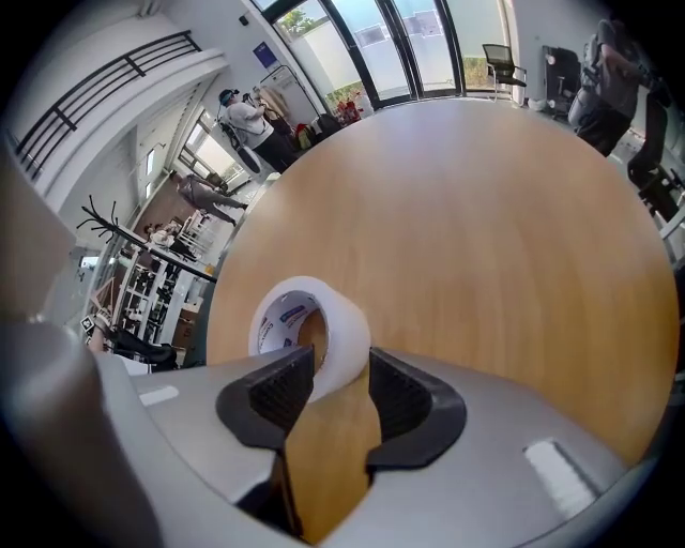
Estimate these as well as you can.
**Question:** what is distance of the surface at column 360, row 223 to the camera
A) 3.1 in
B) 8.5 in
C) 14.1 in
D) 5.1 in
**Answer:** B) 8.5 in

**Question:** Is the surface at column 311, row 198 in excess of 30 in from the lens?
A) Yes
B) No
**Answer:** B) No

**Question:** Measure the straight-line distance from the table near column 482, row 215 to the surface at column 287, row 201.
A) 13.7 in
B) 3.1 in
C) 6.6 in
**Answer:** A) 13.7 in

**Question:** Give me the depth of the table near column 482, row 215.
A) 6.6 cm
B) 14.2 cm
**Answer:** B) 14.2 cm

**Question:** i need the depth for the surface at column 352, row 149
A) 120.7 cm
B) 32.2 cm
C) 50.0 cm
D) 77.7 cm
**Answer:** B) 32.2 cm

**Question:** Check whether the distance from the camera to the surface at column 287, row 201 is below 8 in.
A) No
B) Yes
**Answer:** A) No

